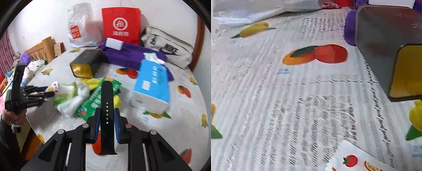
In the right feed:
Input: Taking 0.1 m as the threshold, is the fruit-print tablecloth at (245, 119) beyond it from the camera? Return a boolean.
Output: true
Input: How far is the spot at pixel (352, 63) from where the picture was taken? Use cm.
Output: It's 24.2 cm away.
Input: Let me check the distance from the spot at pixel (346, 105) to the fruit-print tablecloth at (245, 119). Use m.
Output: Estimated: 0.096 m.
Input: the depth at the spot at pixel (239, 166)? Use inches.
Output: Maybe 5.5 in.
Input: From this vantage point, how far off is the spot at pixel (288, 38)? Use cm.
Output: 32.3 cm from the camera.
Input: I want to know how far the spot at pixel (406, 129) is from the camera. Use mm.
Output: 153 mm from the camera.
